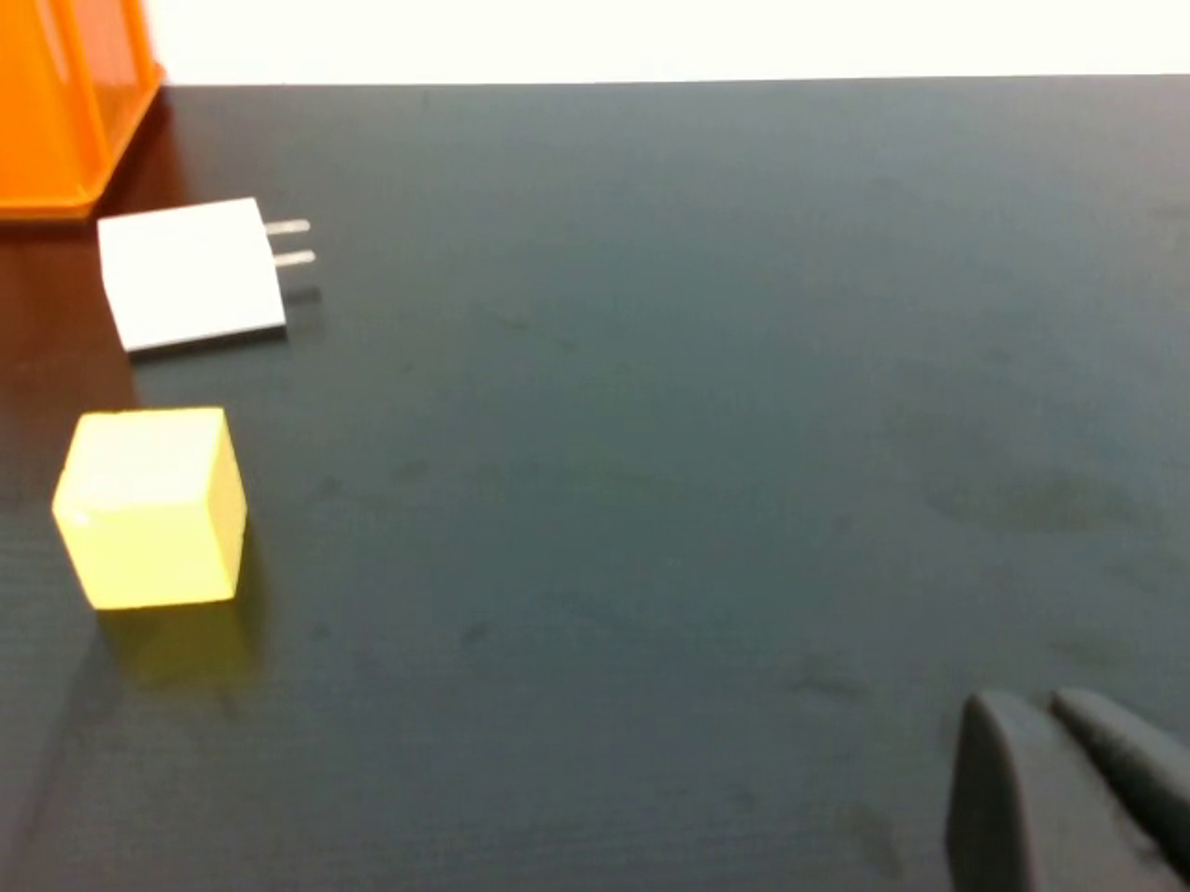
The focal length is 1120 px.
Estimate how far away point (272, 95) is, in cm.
55.1
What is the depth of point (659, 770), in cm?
26.4
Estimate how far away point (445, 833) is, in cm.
25.0
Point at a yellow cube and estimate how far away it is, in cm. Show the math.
Location: (151, 510)
Opposite edges: (144, 410), (154, 603)
Span in the image = sqrt((154 - 144)^2 + (603 - 410)^2) = 193 px
True span: about 5.1 cm
Depth = focal length * true span / span in the image = 1120 * 5.1 / 193 = 29.6 cm
